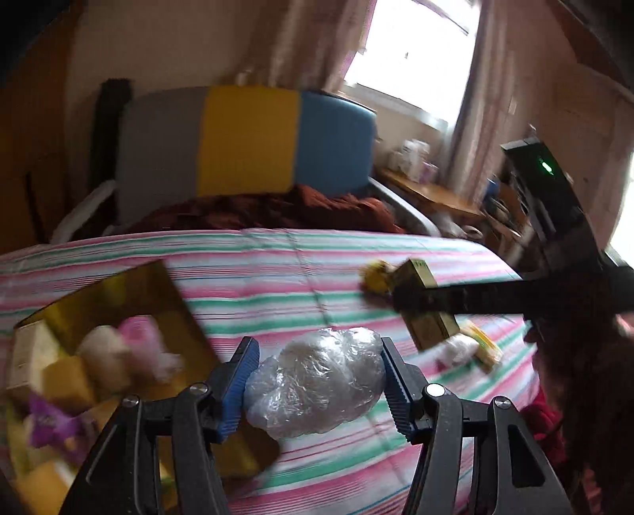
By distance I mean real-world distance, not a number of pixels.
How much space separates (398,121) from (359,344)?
158.3 centimetres

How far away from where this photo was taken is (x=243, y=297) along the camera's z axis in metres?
0.329

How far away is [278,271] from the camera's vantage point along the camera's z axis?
1.280ft

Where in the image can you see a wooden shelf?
(432, 194)

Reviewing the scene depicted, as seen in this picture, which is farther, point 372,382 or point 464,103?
point 464,103

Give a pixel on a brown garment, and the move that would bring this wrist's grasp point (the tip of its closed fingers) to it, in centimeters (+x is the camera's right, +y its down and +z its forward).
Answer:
[270,210], offset (-15.2, -25.8, 65.5)

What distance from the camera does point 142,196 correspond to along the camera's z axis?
76.0 cm

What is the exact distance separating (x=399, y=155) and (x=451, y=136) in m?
0.490

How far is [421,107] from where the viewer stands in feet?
4.016

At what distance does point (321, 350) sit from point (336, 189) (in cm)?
101.5

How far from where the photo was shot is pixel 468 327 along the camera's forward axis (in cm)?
34.5

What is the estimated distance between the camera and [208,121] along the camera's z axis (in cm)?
72.6

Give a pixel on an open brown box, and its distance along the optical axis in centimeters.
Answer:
[119, 309], 25.4 centimeters

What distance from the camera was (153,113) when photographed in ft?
2.063

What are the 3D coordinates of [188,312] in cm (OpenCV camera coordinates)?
(-13.9, 3.9, 23.8)

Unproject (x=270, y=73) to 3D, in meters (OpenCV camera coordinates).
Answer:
(-0.203, -0.924, 0.806)

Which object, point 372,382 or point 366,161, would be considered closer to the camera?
point 372,382

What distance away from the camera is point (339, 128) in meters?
0.908

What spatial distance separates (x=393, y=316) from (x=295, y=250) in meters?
0.214

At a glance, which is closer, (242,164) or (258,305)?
(258,305)

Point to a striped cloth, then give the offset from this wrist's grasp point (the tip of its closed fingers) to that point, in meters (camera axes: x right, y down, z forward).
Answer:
[301, 269], offset (-0.023, -0.047, 0.277)
